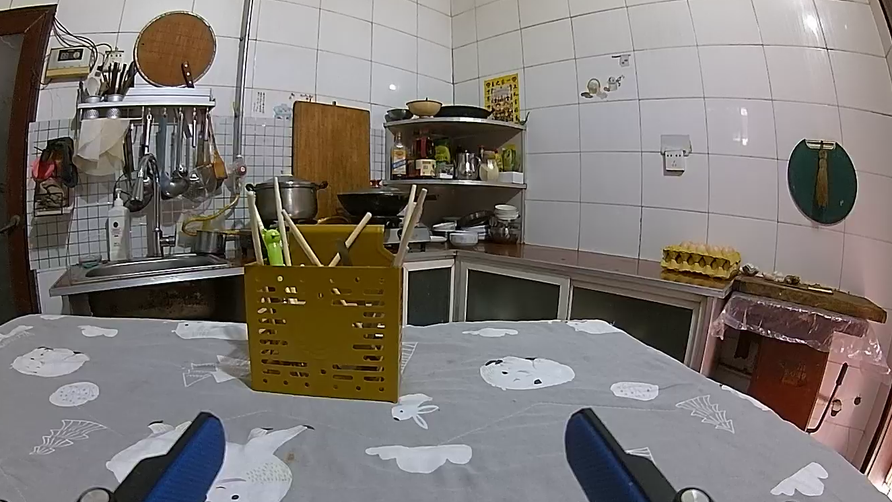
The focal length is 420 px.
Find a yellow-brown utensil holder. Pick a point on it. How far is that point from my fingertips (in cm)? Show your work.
Where the fingertips would meet: at (396, 405), depth ≈ 12.9 cm
Yellow-brown utensil holder: at (325, 330), depth ≈ 39.1 cm
Forward = object depth - fingertip depth = 39.1 - 12.9 = 26.2 cm
Right of the fingertips ≈ -6.5 cm
Down from the fingertips ≈ 0.1 cm
Distance = √(forward² + right² + down²) = √(26.2² + (-6.5)² + 0.1²) = 27.0 cm
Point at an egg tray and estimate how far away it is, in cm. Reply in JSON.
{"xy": [718, 263], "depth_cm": 113.7}
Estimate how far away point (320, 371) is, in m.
0.400
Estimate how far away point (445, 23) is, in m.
2.290
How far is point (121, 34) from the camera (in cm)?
123.1
